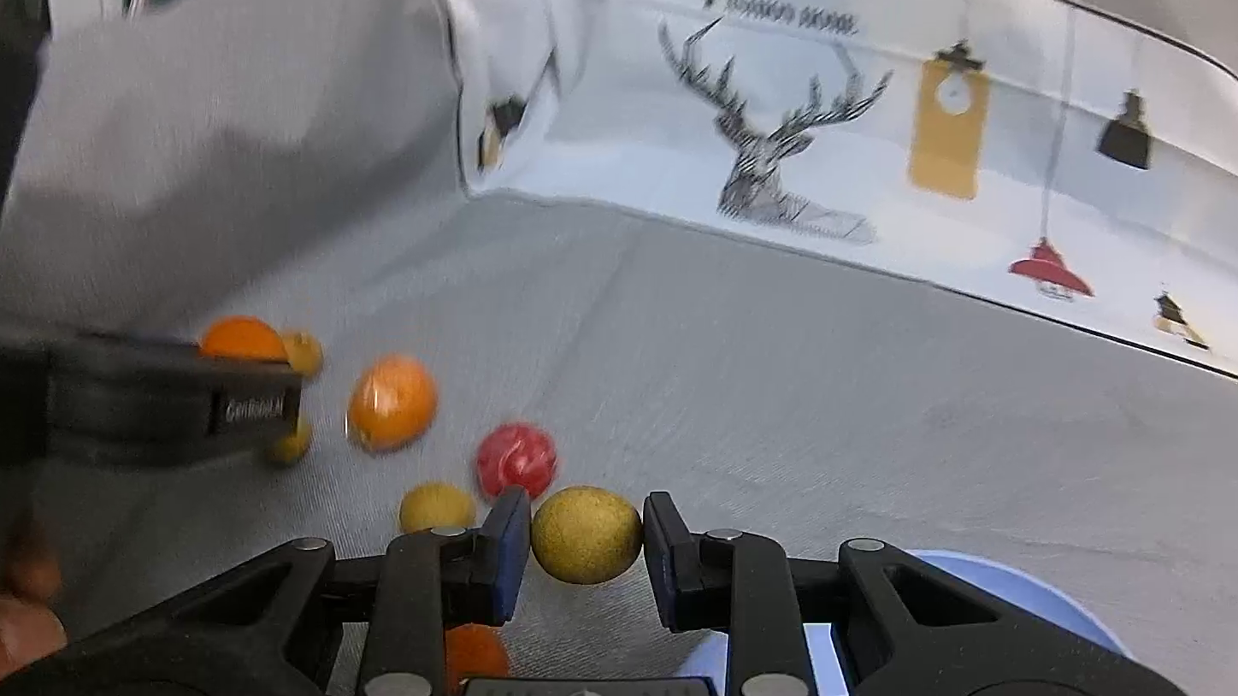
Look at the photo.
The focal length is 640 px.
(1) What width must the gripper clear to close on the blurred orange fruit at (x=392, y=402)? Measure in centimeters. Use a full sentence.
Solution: Side to side, the width of the blurred orange fruit at (x=392, y=402) is about 4.4 centimeters.
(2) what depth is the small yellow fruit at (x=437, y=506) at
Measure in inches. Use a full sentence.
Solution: The camera sees the small yellow fruit at (x=437, y=506) at a depth of 8.7 inches.
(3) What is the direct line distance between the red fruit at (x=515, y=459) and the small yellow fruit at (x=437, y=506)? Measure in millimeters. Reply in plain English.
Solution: Straight-line distance, the red fruit at (x=515, y=459) to the small yellow fruit at (x=437, y=506): 35 millimeters.
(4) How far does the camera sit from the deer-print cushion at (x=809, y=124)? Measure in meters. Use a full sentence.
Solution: In camera coordinates, the deer-print cushion at (x=809, y=124) has a depth of 0.488 meters.
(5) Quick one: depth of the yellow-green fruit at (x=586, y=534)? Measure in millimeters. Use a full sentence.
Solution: The yellow-green fruit at (x=586, y=534) lies at roughly 131 millimeters from the camera.
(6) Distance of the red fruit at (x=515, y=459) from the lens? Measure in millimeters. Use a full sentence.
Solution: Seen from the camera, the red fruit at (x=515, y=459) lies at a depth of 238 millimeters.
